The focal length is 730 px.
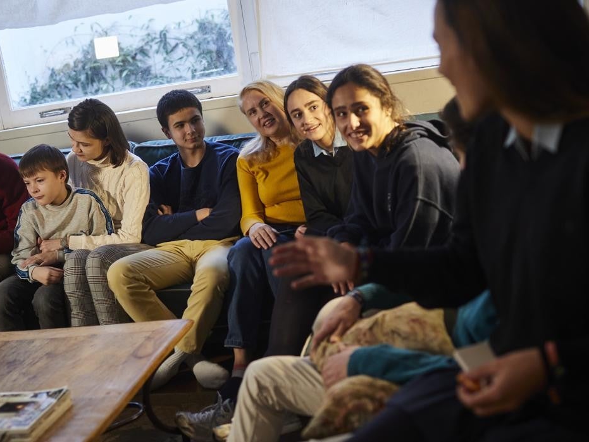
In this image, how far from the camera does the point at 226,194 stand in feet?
10.5

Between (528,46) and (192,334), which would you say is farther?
(192,334)

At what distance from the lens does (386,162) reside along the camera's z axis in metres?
2.33

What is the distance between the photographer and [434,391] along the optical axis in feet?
4.38

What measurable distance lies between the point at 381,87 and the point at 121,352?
1143mm

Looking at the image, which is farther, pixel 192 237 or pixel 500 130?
pixel 192 237

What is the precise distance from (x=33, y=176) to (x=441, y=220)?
6.06 ft

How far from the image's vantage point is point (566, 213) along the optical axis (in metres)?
1.11

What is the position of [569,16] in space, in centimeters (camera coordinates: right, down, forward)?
(42, -31, 113)

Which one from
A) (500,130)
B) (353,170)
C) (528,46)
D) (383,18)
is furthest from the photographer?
(383,18)

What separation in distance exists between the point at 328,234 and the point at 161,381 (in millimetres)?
924

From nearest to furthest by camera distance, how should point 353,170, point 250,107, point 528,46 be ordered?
point 528,46
point 353,170
point 250,107

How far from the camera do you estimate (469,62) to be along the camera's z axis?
3.89 ft

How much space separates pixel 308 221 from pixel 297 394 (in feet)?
3.84

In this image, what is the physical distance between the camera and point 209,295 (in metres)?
2.87

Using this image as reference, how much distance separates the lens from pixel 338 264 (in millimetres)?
1336

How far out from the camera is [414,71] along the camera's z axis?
3597 mm

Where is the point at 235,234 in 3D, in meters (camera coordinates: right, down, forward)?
(-0.26, 0.06, 3.25)

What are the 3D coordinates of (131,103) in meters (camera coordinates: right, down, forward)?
(-0.92, -0.66, 4.09)

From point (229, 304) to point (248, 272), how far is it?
17 centimetres

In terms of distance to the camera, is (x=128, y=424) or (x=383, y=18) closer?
(x=128, y=424)

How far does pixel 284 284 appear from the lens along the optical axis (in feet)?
8.14

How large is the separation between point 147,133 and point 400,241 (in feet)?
7.25
